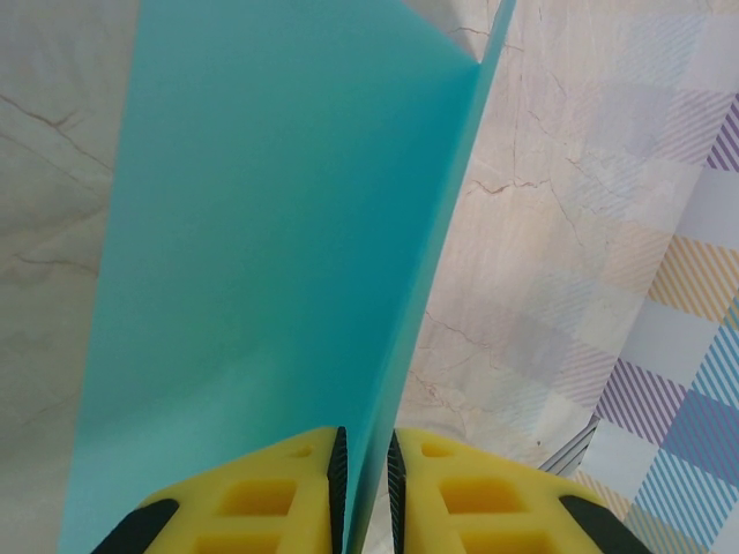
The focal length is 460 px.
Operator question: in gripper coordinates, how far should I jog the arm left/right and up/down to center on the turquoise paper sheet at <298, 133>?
Left 1.5cm / up 5.7cm
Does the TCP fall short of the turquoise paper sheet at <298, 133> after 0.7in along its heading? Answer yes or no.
Yes
